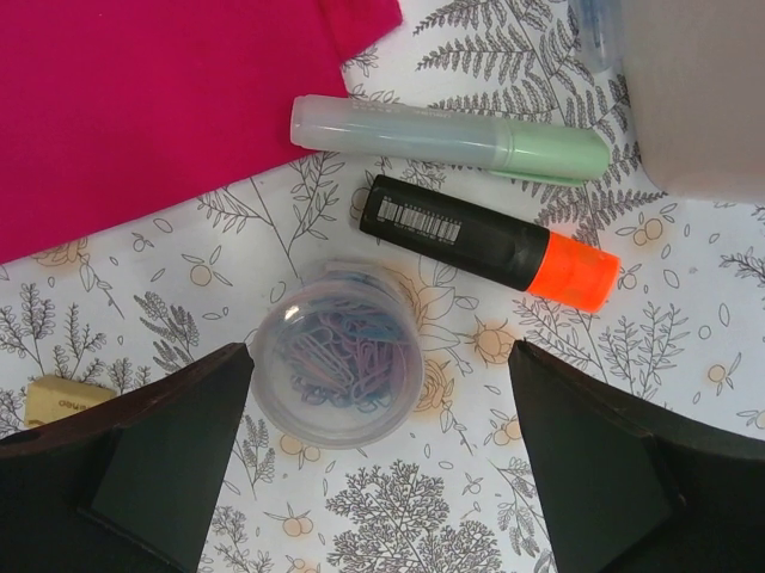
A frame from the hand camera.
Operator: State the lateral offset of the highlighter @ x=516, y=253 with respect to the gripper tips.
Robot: right: 0.054 m
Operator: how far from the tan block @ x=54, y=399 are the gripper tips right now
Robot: 0.153 m
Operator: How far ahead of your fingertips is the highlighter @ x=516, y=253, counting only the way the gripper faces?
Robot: 0.050 m
